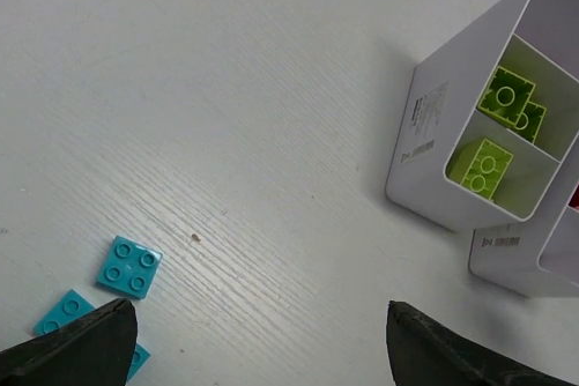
Prompt: As seen in the frame, on which horizontal side of the cyan lego located at [131, 264] are the fingertips?
Response: right

Prompt: From the viewpoint of the camera, is the white container located at [552, 30] to the right or left of the cyan lego located at [131, 264]?
Response: right

Prompt: What's the horizontal direction, as seen in this image, that the green brick located at [477, 165] should be moved to line up with the gripper?
Response: left

Prompt: Toward the green brick located at [477, 165], does the white container located at [552, 30] need to move up or down in the image?
Response: down

